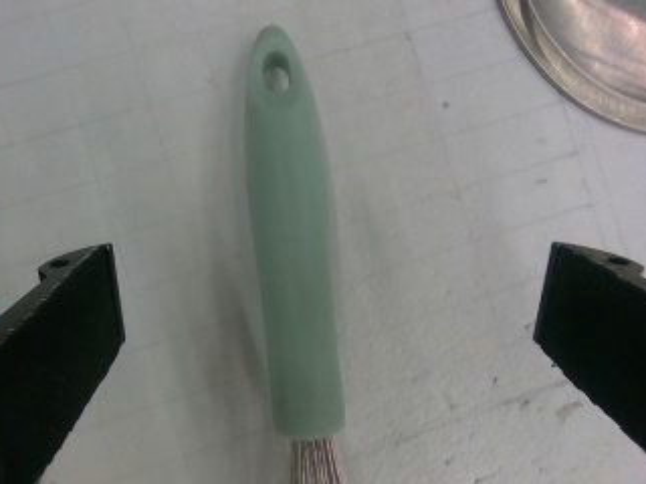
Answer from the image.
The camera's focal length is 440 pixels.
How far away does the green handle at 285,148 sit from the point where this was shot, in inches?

5.7 in.

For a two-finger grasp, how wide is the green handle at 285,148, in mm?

25 mm.

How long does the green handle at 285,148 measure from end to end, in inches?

5.4 in.

